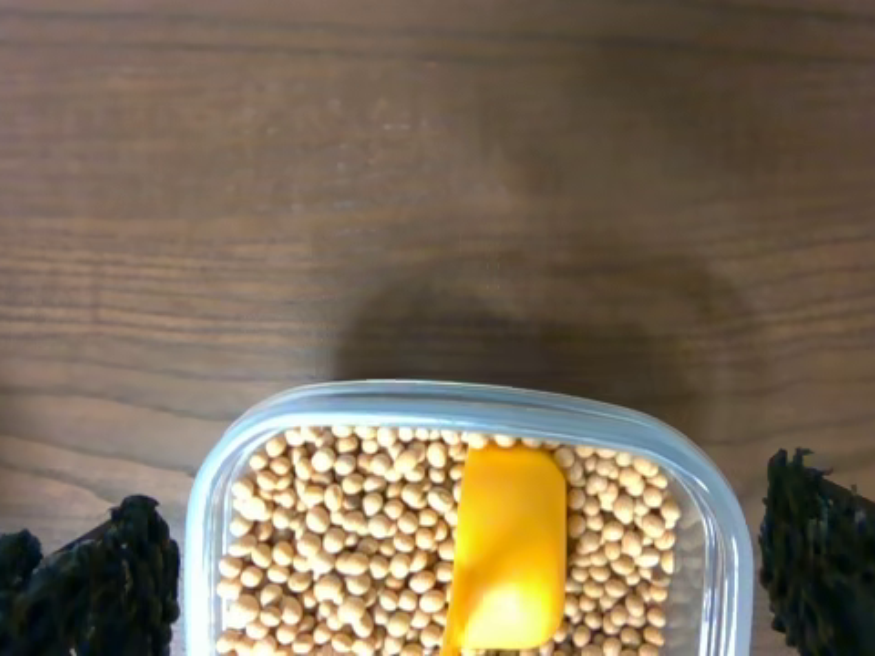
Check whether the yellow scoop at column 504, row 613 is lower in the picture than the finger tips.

yes

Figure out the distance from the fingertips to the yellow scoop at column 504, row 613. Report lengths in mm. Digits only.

81

